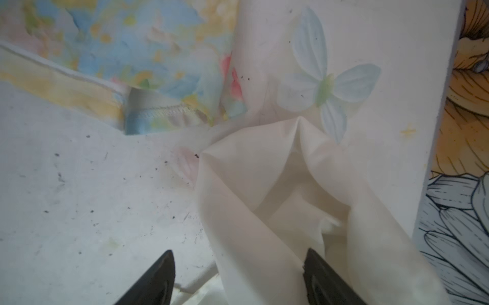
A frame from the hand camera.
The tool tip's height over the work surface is 64 mm.
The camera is 147 mm above the work surface.
